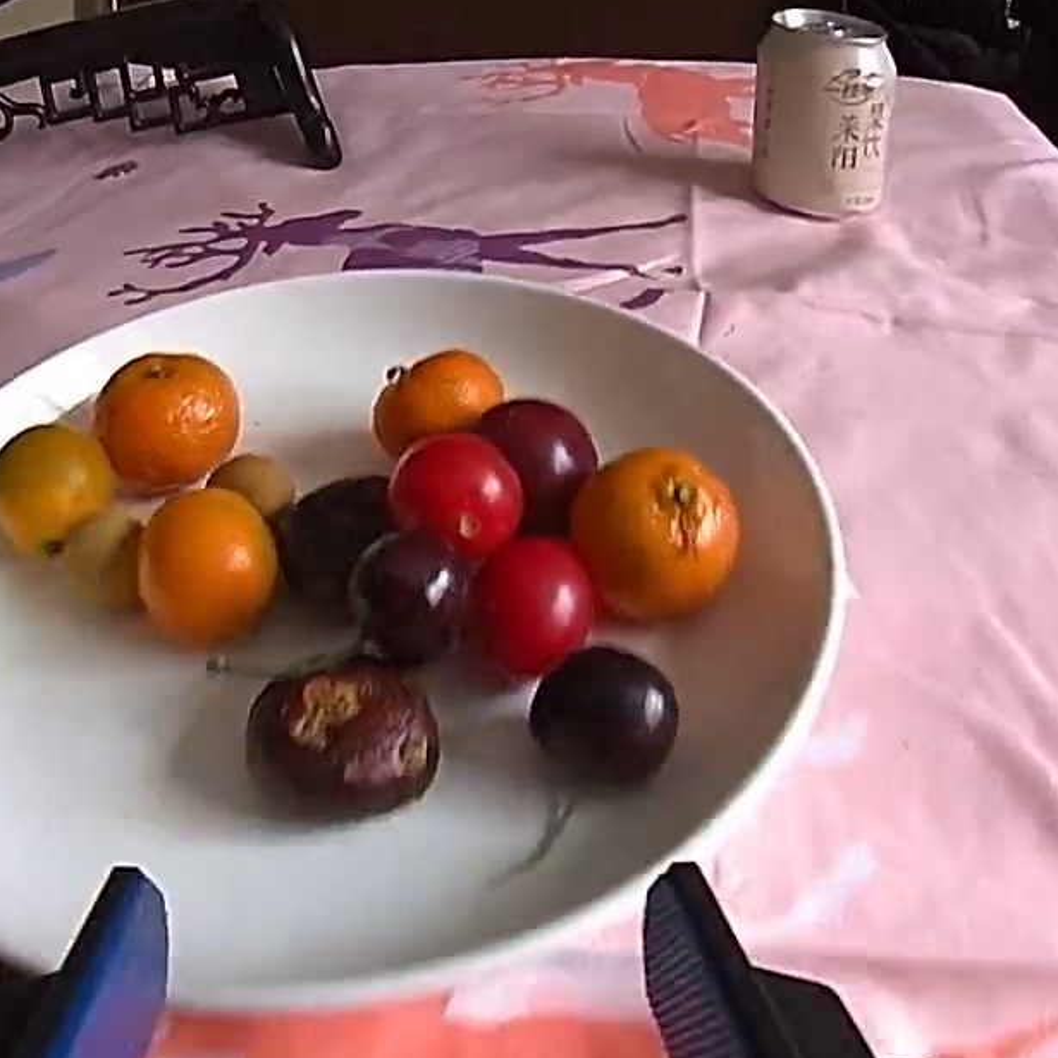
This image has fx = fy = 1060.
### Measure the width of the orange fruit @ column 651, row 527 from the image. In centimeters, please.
About 3.8 cm, judging by the image.

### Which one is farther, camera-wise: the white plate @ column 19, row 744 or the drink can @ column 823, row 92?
The drink can is the farther one.

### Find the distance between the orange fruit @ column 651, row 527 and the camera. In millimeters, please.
234 mm or so.

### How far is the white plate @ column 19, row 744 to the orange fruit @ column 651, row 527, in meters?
Straight line: 0.159 m.

